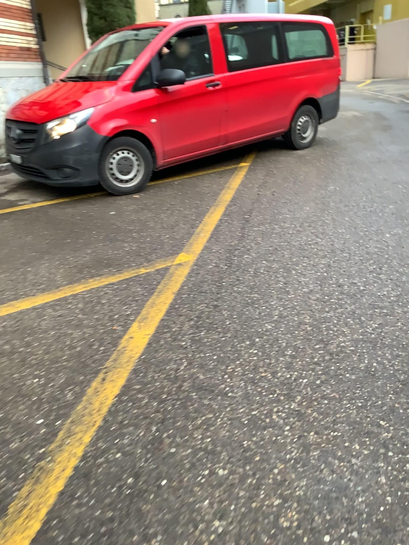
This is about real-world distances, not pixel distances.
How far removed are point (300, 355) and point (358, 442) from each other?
57 cm

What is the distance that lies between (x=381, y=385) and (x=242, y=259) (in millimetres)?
1531

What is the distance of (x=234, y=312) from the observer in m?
2.59

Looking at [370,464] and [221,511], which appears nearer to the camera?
[221,511]

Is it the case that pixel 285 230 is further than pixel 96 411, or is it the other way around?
pixel 285 230

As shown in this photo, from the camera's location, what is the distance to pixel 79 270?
326 centimetres

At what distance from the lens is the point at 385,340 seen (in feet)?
7.38

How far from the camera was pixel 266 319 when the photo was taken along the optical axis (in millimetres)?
2512

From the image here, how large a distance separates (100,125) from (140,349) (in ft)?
11.0

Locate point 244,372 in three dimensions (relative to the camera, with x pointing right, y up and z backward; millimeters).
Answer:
(193, -493, -2094)

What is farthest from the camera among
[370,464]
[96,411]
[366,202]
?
[366,202]

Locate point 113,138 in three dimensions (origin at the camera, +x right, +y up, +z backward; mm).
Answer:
(-991, 1402, -4922)

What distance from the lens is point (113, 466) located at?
1631 mm

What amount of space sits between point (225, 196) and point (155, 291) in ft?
7.46

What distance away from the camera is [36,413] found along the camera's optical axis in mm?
1915

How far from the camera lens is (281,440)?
170 cm

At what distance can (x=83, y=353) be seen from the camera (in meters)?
2.29

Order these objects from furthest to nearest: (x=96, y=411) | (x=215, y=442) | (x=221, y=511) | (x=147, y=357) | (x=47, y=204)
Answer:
(x=47, y=204), (x=147, y=357), (x=96, y=411), (x=215, y=442), (x=221, y=511)

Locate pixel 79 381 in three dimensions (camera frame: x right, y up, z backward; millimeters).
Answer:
(-578, -531, -2086)

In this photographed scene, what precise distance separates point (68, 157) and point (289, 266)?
2809mm

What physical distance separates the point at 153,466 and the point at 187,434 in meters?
0.19

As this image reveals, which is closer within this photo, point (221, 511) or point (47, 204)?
point (221, 511)

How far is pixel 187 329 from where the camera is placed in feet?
8.04
